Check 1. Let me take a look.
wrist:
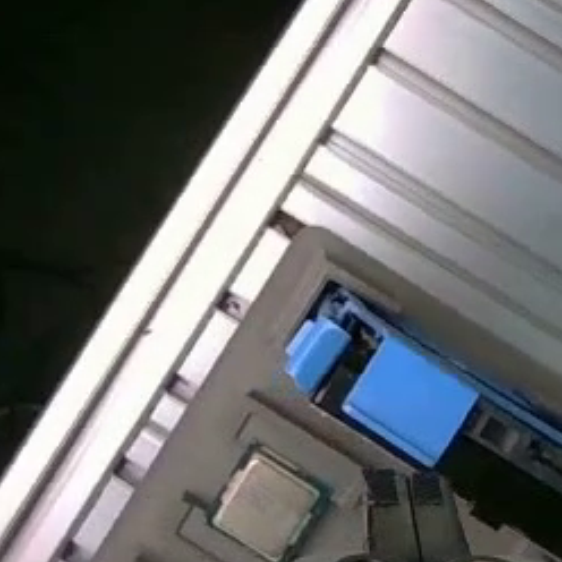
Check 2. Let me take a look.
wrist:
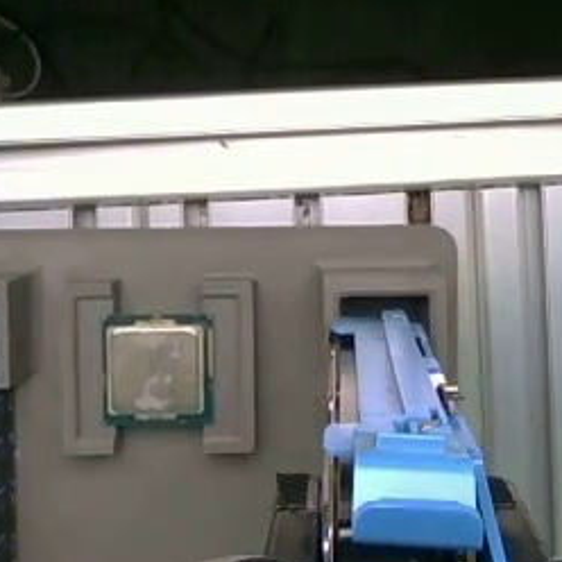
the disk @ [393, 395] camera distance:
18cm.
